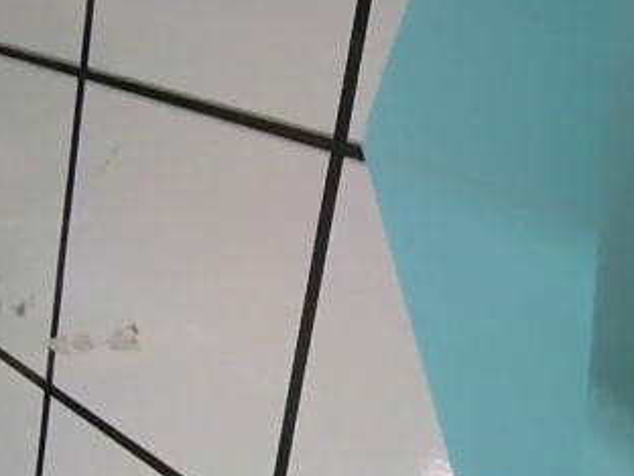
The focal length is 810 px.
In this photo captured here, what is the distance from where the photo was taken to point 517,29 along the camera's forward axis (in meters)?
0.148

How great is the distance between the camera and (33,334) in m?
0.266

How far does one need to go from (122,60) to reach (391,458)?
0.430 feet

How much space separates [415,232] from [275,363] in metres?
0.053

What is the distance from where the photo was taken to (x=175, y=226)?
0.711 feet

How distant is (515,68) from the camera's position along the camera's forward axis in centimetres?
14.9

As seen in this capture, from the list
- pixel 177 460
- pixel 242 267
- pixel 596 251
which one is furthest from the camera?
pixel 177 460

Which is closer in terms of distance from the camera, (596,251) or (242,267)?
(596,251)

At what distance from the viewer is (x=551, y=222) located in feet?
0.480

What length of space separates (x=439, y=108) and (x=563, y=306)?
0.046 meters

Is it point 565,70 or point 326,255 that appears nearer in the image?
point 565,70

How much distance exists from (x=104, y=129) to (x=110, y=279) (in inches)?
1.70

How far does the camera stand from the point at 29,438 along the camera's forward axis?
273mm

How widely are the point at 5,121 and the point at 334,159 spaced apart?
0.461ft

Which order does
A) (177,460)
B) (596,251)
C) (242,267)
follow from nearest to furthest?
(596,251)
(242,267)
(177,460)

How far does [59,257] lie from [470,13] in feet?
0.510

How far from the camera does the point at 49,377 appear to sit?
0.859 feet

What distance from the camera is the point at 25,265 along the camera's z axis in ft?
0.877

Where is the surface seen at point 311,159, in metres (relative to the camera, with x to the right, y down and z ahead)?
(-0.001, -0.018, 0.184)

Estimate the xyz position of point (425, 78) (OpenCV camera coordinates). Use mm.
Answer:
(22, -33, 163)

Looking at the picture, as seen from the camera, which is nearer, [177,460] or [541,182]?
[541,182]

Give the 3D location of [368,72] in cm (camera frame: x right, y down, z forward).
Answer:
(1.1, -3.6, 17.2)

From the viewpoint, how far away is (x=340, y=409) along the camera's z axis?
0.183 m
